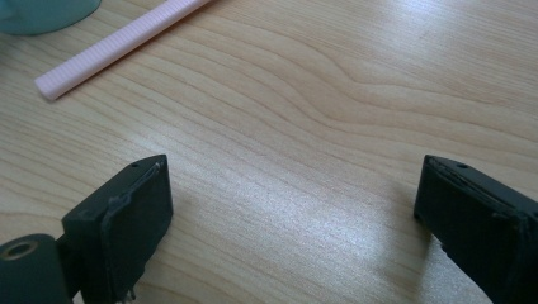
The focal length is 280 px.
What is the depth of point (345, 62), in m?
0.13
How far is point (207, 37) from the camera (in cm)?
14.3
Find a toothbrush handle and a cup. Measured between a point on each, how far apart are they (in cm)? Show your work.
Toothbrush handle: at (114, 43), depth ≈ 13.1 cm
Cup: at (45, 14), depth ≈ 13.6 cm
Difference across the image ≈ 4.1 cm
Depth difference = 13.6 - 13.1 = 0.5 cm
Distance = sqrt(difference across the image^2 + depth difference^2) = sqrt(4.1^2 + 0.5^2) = 4.1 cm
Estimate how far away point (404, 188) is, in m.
0.10
